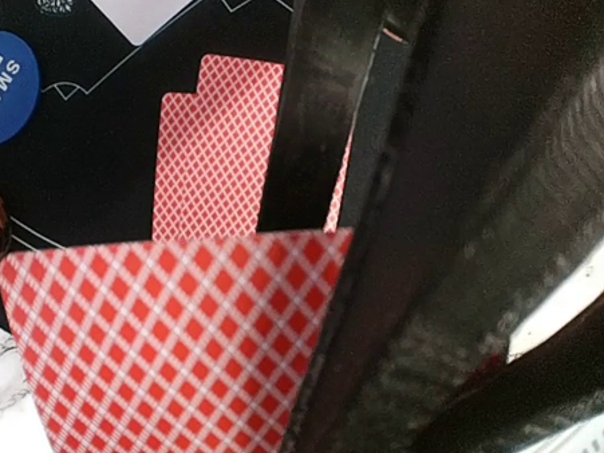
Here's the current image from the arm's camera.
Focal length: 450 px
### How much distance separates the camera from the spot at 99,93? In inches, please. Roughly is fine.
6 inches

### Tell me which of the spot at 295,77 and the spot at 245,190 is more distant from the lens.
the spot at 245,190

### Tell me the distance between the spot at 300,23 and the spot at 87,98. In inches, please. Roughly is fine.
5 inches

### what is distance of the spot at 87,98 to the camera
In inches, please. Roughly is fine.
6 inches

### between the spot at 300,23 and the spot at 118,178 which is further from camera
the spot at 118,178

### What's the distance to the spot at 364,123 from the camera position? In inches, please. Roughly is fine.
7 inches

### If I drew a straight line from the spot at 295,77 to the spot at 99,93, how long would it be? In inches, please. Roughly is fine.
5 inches

